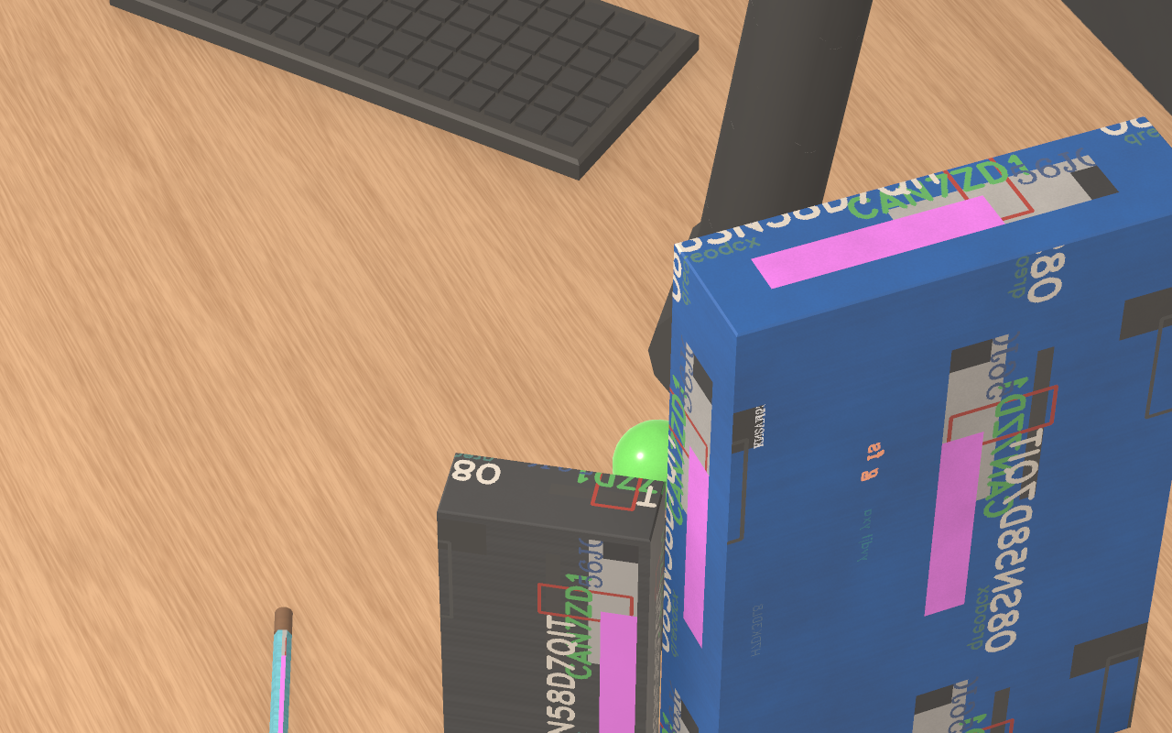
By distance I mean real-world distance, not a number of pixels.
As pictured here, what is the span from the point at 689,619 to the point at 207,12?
0.619 m

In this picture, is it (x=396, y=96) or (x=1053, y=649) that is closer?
(x=1053, y=649)

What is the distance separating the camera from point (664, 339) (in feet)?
4.753

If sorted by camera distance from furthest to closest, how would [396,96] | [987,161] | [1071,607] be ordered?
[396,96] → [1071,607] → [987,161]

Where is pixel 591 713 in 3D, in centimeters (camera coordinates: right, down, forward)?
(0.2, 14.5, 145.6)

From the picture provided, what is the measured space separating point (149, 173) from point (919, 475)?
0.596 m

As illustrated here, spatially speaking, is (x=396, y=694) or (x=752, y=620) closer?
(x=752, y=620)

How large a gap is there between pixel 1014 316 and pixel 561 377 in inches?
16.41

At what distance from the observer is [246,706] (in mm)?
1553

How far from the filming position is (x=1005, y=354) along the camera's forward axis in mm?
1349

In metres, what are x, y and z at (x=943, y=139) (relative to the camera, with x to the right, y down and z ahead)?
(0.190, -0.120, 1.852)

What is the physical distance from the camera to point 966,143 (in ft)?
6.069

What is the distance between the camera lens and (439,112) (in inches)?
72.71

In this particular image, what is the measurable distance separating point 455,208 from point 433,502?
0.710 feet

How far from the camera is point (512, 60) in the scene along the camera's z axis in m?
1.873

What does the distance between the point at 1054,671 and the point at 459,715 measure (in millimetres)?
256

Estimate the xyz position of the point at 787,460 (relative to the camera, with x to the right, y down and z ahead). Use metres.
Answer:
(0.077, 0.036, 1.338)

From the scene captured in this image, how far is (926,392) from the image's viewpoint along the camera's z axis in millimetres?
1345

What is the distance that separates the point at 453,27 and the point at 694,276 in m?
0.615

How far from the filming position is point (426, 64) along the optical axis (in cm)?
187.2

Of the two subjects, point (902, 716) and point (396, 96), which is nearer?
point (902, 716)

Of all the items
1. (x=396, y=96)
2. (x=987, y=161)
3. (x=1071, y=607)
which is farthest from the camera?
(x=396, y=96)

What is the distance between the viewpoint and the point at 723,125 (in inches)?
54.98
